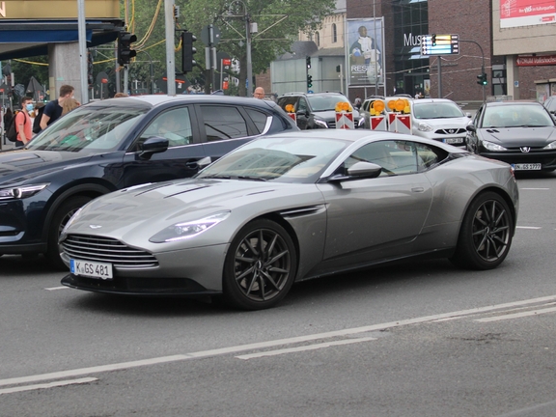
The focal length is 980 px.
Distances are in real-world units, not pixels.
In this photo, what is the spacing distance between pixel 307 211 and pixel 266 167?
833mm

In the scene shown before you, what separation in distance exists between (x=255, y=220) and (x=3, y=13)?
54.9 ft

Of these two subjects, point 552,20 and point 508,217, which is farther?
point 552,20

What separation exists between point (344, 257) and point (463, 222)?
1563mm

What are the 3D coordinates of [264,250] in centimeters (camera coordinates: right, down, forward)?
(-11, 32, 746)

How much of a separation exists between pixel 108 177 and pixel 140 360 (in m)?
4.18

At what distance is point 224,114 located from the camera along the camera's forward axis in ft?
36.5

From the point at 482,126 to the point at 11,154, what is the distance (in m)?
13.0

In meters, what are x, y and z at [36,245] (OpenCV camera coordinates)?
(-2.31, 0.35, 9.35)

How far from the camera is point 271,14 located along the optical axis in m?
78.1

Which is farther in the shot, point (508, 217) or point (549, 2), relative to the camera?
point (549, 2)

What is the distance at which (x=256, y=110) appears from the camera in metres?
11.4

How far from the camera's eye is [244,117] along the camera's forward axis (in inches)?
445

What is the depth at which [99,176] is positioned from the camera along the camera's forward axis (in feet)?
32.2

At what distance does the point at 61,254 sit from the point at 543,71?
70.1 m

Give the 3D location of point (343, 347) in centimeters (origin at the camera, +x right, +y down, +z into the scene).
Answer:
(42, 89, 631)

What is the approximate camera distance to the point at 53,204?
9.39 m

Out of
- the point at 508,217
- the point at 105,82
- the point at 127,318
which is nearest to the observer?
the point at 127,318

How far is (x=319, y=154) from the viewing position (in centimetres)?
847

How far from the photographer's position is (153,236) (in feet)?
23.5

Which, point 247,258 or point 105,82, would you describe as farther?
point 105,82

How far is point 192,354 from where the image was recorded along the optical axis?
613 centimetres

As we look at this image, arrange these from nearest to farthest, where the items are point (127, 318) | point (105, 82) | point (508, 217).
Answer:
point (127, 318) → point (508, 217) → point (105, 82)
